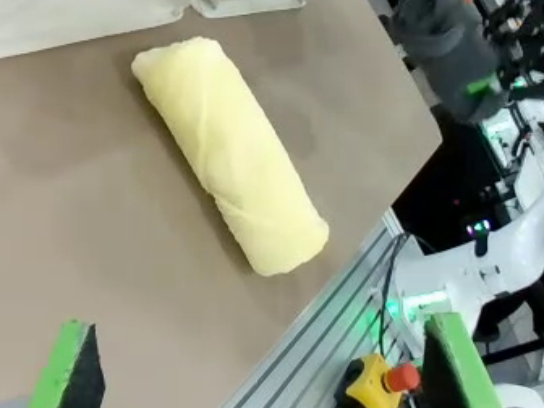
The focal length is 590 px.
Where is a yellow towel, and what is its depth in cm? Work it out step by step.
Pixel: (232, 148)
Edge pixels: (169, 45), (302, 262)
Size in the image = √((302 - 169)² + (262 - 45)²) = 255 px
Actual size ≈ 21.3 cm
Depth = focal length × actual size / size in the image = 590 × 21.3 / 255 = 49.3 cm
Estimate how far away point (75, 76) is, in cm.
46.0
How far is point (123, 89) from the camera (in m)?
0.50
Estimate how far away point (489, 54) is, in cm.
59.2
